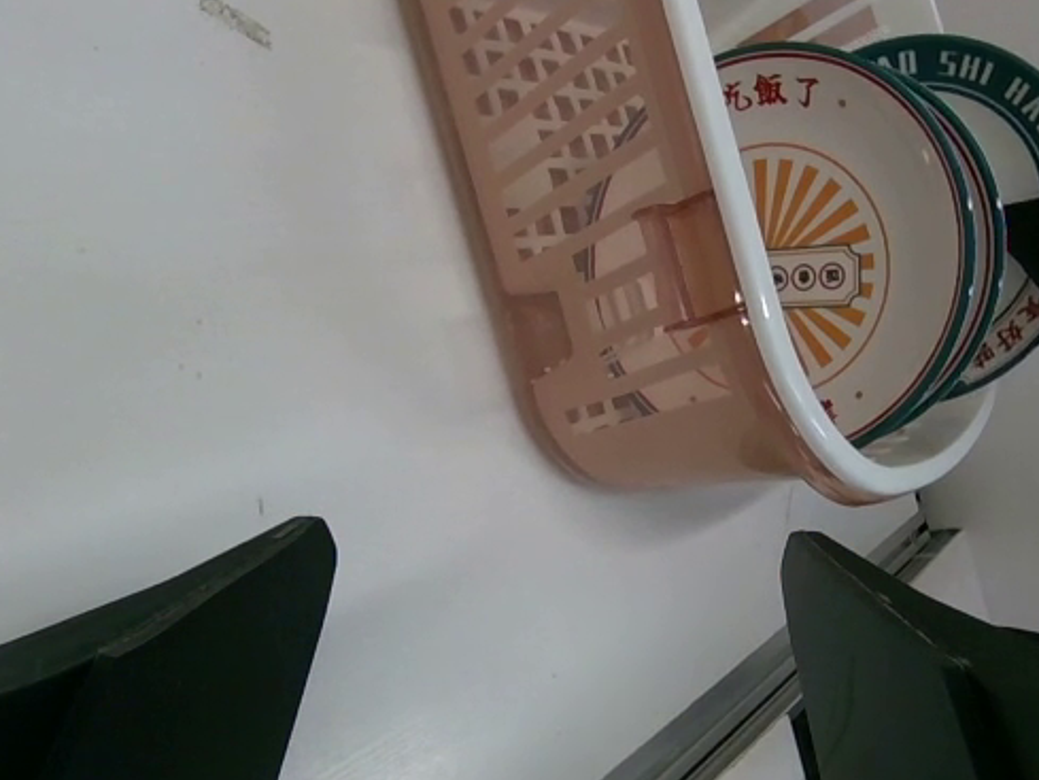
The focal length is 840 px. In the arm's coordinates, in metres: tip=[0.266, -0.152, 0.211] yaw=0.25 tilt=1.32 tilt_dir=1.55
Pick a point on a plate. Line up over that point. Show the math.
Plate: pixel (1018, 115)
Going straight down, the gripper lands at: (145, 623)
Offset right in the image ≈ 0.305 m
Offset up in the image ≈ 0.270 m
Image right, in the arm's axes = (cos(yaw), sin(yaw)) = (cos(0.25), sin(0.25)) = (0.969, 0.247)
Image up, in the arm's axes = (-sin(yaw), cos(yaw)) = (-0.247, 0.969)
Move = offset right * image right + offset up * image up = 0.305 * (0.969, 0.247) + 0.270 * (-0.247, 0.969) = (0.229, 0.337) m
New position = tip + move = (0.266, -0.152) + (0.229, 0.337) = (0.495, 0.185) m
Length of the move = sqrt(0.229^2 + 0.337^2) = 0.407 m
Lined up already (within 0.02 m)? 0.407 >= 0.02, so no
